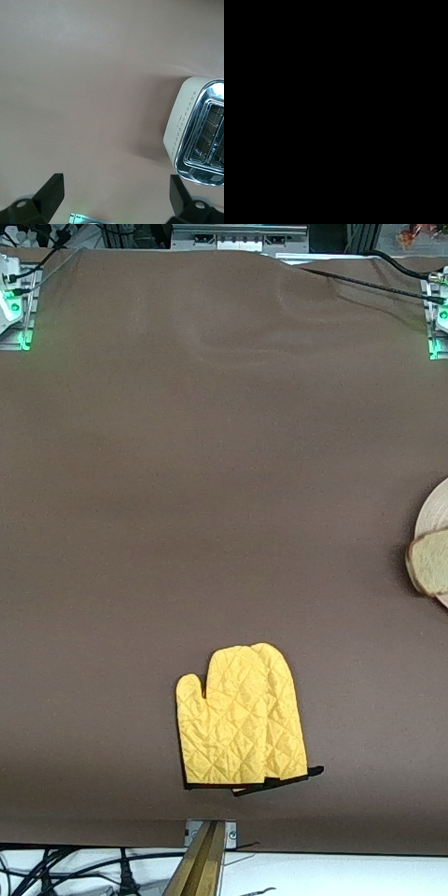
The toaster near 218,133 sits 321mm from the gripper's fingertips.
